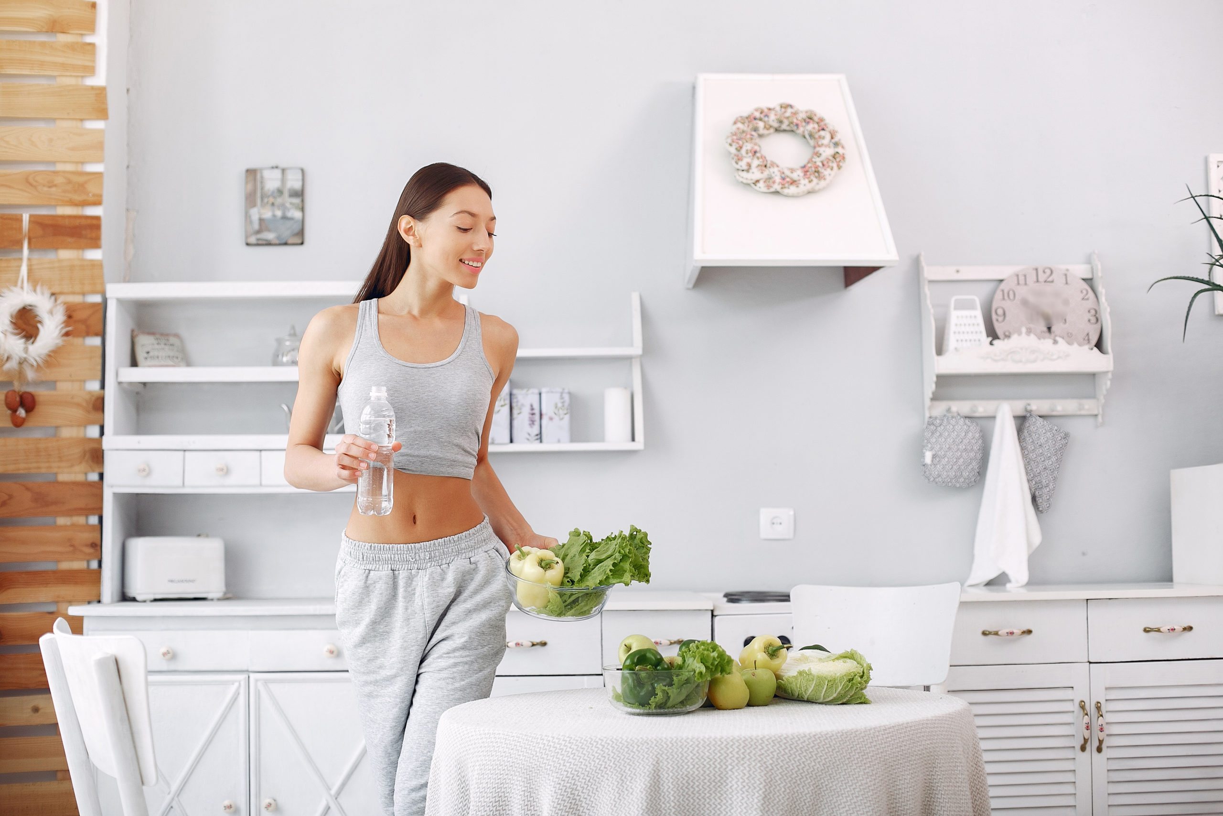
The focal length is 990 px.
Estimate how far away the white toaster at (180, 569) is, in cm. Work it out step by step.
Opposite edges: (124, 569), (224, 567)
Physical span: about 30.7 cm
Span in pixels = sqrt((224 - 124)^2 + (569 - 567)^2) = 100 px
Distance = focal length * physical span / span in pixels = 990 * 30.7 / 100 = 303.9 cm
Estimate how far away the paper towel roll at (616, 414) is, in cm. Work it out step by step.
Opposite edges: (617, 387), (618, 442)
Physical span: about 17.7 cm
Span in pixels = sqrt((618 - 617)^2 + (442 - 387)^2) = 55 px
Distance = focal length * physical span / span in pixels = 990 * 17.7 / 55 = 318.6 cm
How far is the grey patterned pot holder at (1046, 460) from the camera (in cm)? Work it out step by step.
Opposite edges: (1060, 428), (1037, 511)
Physical span: about 28.3 cm
Span in pixels = sqrt((1060 - 1037)^2 + (511 - 428)^2) = 86 px
Distance = focal length * physical span / span in pixels = 990 * 28.3 / 86 = 325.8 cm
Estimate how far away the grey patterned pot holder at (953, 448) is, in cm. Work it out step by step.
Opposite edges: (952, 409), (952, 486)
Physical span: about 25.0 cm
Span in pixels = 486 - 409 = 77 px
Distance = focal length * physical span / span in pixels = 990 * 25.0 / 77 = 321.4 cm
